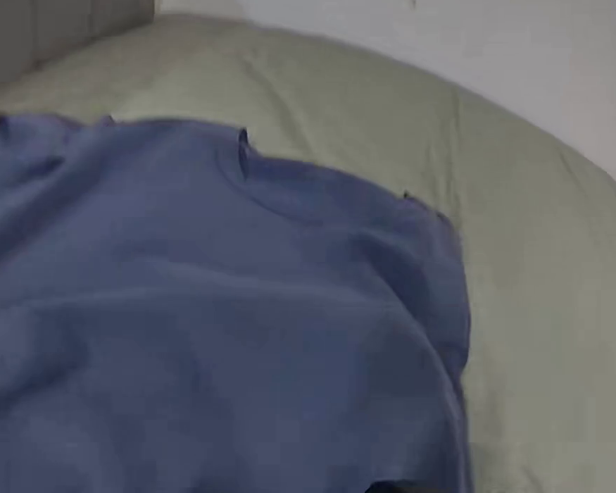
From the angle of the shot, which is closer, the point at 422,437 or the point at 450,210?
the point at 422,437

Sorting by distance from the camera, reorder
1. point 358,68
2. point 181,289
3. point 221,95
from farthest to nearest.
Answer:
point 358,68, point 221,95, point 181,289

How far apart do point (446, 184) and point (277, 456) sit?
358 mm

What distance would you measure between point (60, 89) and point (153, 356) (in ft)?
1.350

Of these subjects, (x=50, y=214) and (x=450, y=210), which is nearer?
(x=50, y=214)

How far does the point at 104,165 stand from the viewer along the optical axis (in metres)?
0.296

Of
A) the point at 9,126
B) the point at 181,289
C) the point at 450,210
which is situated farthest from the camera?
the point at 450,210

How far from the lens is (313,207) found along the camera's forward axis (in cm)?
32.5

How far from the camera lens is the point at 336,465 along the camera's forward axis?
0.558 ft

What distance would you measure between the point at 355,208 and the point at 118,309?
0.211 meters

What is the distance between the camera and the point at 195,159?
33.9cm

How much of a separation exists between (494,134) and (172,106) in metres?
0.553

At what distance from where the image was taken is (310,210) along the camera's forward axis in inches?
12.65

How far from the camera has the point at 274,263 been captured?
0.868 feet

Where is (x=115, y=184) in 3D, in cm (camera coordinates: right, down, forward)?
(-14.6, -5.2, 28.6)

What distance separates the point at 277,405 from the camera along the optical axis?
0.190m

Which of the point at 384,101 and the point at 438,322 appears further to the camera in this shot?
the point at 384,101

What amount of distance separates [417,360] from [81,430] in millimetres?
188

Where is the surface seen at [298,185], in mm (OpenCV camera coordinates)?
(-7, -52, 345)

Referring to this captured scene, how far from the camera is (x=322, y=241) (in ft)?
0.965

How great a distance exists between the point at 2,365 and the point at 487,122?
82.4 centimetres

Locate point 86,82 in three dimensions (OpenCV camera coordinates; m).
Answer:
(-0.267, -0.227, 0.441)

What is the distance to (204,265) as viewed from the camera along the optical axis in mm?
243
